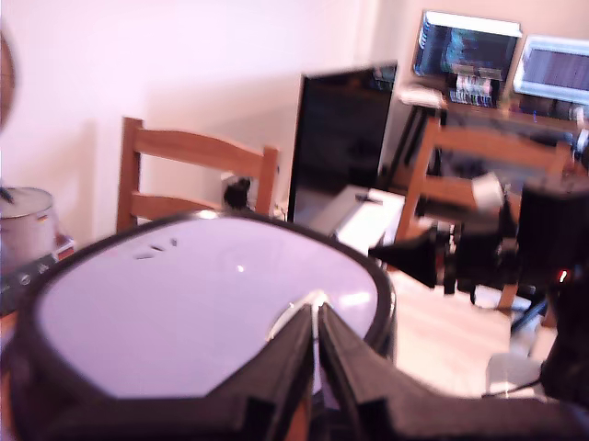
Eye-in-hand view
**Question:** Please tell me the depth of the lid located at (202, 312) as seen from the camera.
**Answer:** 247 mm

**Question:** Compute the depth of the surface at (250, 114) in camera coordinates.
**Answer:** 1323 mm

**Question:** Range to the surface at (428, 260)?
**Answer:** 460 mm

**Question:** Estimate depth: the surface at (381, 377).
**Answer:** 85 mm

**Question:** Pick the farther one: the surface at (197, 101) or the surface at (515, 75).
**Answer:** the surface at (515, 75)

